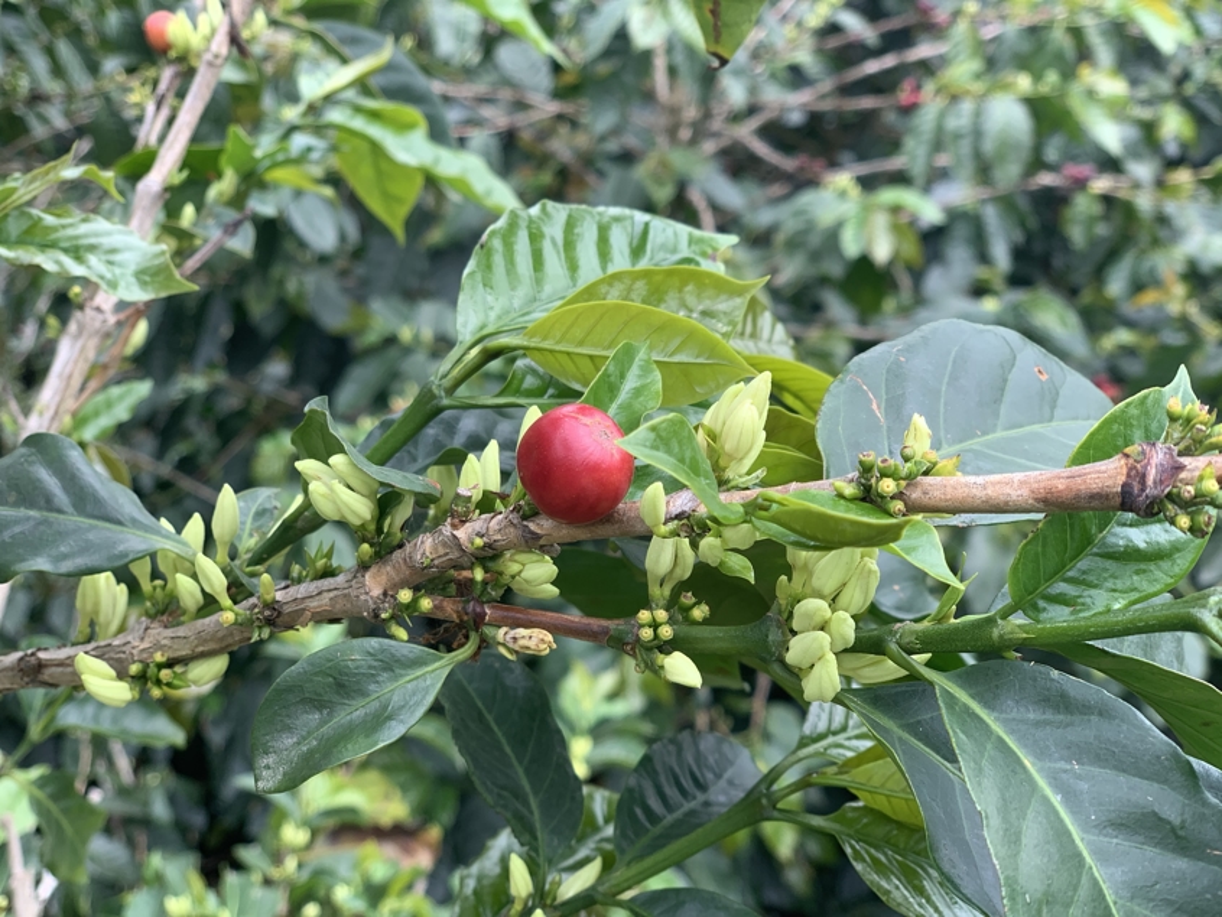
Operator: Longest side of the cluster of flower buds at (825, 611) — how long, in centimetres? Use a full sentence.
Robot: Tip to tip, the cluster of flower buds at (825, 611) measures about 2.0cm.
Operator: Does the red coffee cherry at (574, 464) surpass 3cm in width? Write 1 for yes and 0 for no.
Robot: 0
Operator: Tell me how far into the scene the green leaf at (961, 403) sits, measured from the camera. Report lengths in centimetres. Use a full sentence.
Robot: Relative to the camera, the green leaf at (961, 403) sits at a depth of 16.9cm.
